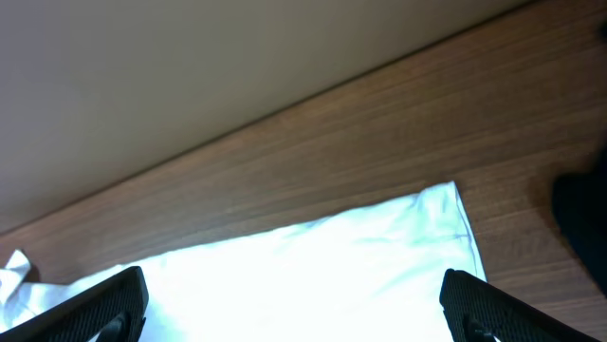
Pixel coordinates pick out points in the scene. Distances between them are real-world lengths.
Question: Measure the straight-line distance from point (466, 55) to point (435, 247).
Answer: 0.190 meters

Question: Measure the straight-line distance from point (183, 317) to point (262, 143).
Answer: 0.212 meters

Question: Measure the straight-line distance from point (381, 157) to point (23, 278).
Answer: 0.499 meters

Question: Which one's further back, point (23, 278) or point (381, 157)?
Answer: point (23, 278)

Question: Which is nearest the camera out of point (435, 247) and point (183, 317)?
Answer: point (435, 247)

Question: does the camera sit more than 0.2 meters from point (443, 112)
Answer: yes

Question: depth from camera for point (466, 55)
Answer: 0.302 meters

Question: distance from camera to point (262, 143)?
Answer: 0.352 meters

